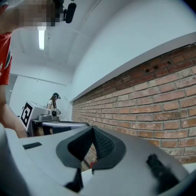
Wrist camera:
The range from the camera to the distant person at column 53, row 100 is 1.5 m.
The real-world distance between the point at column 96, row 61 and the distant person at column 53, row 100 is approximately 1.6 m.
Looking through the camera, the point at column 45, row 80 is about 1.7 m away.
